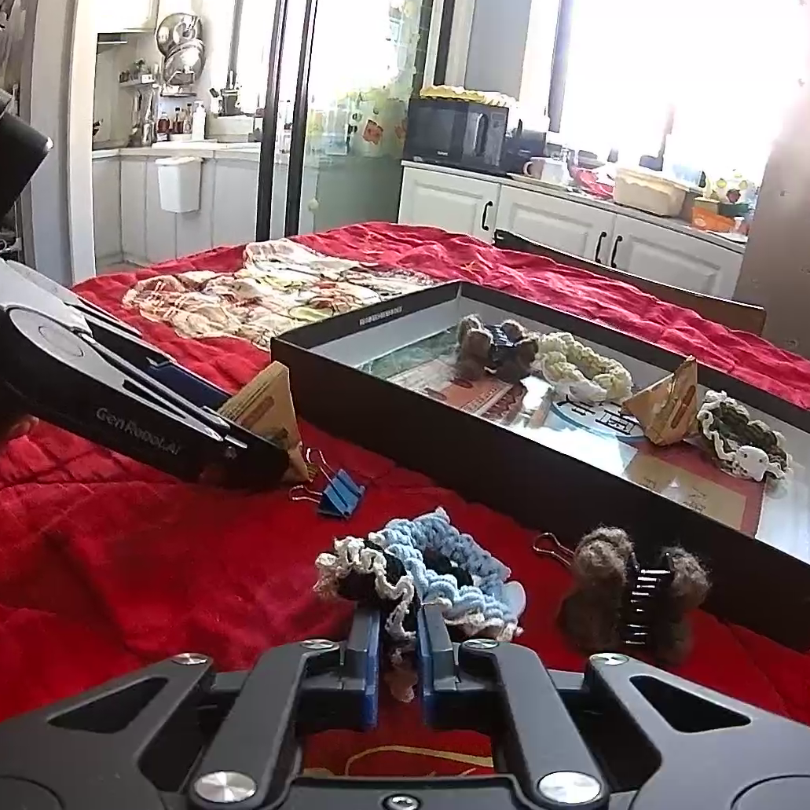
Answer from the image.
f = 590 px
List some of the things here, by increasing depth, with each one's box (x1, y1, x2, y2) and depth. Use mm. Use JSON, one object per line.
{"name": "blue binder clip", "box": [290, 449, 366, 519], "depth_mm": 259}
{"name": "cream crochet scrunchie", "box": [535, 332, 633, 405], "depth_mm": 359}
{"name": "wooden chair", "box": [493, 230, 767, 335], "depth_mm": 703}
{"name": "black microwave", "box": [404, 97, 516, 173], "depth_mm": 1915}

